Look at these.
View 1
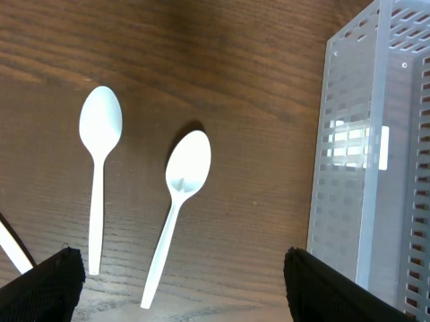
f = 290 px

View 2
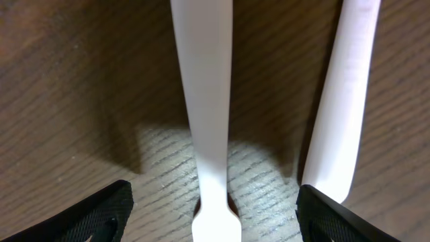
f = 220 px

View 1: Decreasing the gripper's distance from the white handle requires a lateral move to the left.
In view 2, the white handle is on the right.
